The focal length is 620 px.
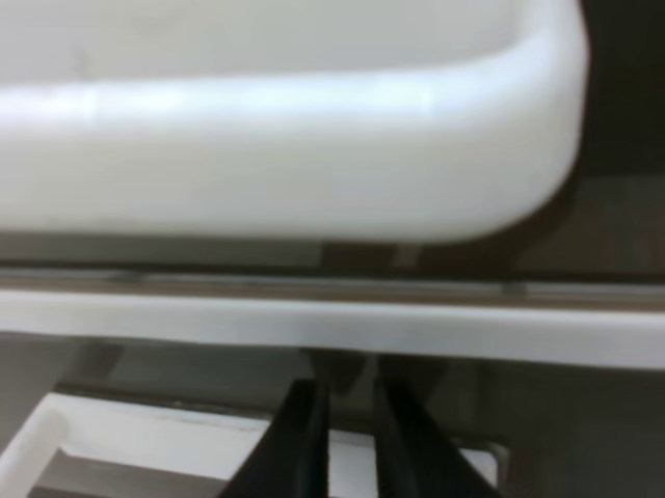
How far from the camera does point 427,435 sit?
9.1cm

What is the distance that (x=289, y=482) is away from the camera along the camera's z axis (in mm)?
79

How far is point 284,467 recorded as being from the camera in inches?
3.28

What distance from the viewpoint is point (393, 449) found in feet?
0.325

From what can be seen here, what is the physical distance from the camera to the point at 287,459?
0.280 ft
